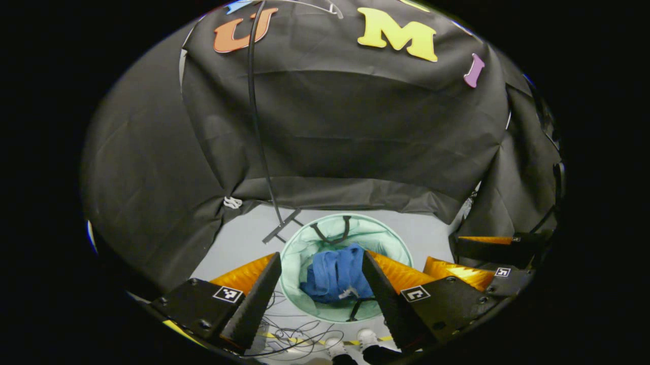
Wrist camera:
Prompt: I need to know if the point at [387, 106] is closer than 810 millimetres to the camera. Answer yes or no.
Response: yes

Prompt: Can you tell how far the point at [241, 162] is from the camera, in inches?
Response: 29.9 inches

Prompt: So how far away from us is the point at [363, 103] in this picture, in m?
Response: 0.521 metres

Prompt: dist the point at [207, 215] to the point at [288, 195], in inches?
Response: 19.0 inches

